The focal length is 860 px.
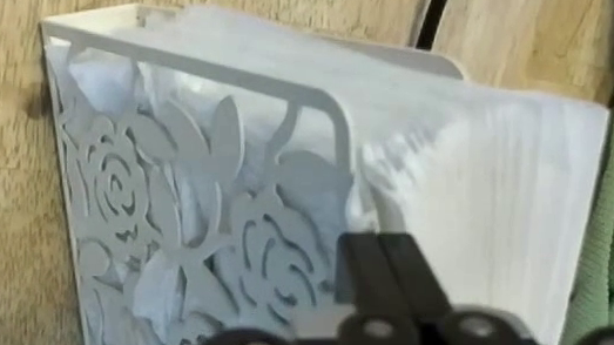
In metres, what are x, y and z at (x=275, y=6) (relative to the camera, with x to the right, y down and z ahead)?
(-0.014, -0.068, 0.355)

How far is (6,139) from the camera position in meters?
0.283

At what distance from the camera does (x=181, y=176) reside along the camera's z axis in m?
0.232

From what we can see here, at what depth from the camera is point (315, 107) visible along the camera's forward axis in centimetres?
19.0

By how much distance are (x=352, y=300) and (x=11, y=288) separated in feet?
0.624

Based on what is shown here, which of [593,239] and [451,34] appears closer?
[451,34]

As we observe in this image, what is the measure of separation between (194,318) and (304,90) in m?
0.088

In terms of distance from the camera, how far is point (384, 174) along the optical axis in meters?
0.183

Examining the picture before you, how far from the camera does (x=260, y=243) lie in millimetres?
212

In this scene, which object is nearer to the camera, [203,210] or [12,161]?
[203,210]

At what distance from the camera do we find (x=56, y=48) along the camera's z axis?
10.78 inches

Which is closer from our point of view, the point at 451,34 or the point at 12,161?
the point at 12,161

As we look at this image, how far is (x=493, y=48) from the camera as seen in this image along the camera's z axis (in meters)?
0.466

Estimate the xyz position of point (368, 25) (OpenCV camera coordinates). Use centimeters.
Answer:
(2.7, -6.7, 39.4)

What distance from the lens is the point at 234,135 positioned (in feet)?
0.684

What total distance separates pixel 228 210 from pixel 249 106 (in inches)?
1.18

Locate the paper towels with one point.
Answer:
(490, 184)
